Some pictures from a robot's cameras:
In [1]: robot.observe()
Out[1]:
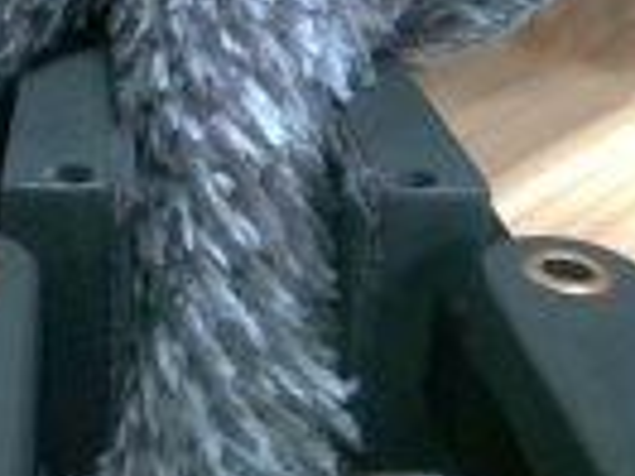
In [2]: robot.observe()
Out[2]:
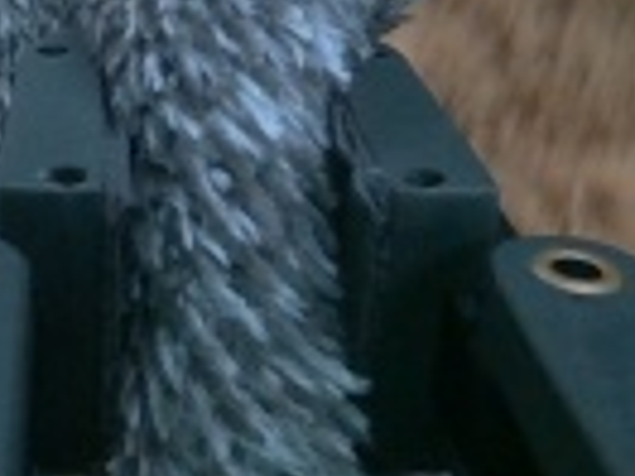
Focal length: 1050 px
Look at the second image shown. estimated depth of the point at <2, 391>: 62 mm
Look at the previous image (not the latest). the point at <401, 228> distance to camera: 82 mm
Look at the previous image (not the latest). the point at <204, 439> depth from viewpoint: 83 mm
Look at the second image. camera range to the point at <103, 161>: 83 mm
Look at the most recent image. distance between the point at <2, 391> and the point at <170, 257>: 28 mm
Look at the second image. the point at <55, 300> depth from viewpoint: 81 mm
